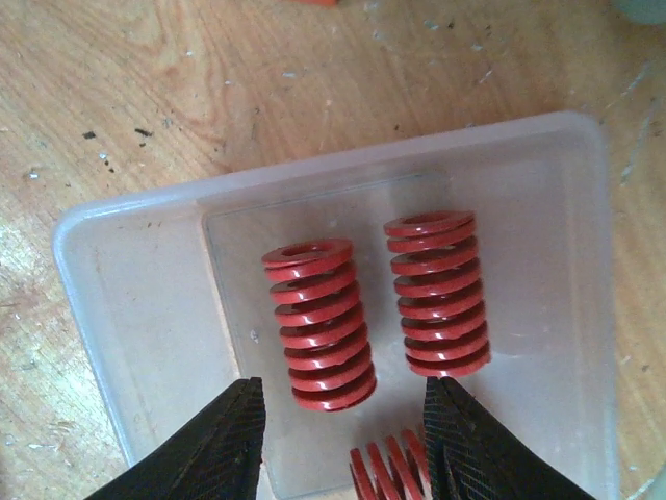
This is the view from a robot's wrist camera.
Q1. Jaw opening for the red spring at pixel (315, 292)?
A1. 2.7 centimeters wide.

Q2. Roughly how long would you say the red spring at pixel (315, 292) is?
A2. I'd guess 5.6 centimeters.

